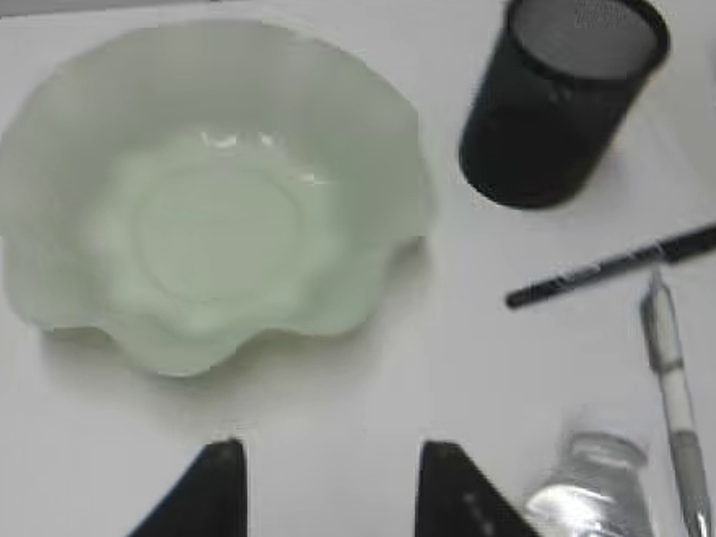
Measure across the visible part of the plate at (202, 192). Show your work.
Physical size: about 21.0 cm
Edge pixels: (3, 249), (419, 130)
Apparent size = sqrt((419 - 3)^2 + (249 - 130)^2) = 433 px
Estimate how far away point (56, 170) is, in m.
0.409
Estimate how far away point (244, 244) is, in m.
0.425
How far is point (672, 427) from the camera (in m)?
0.378
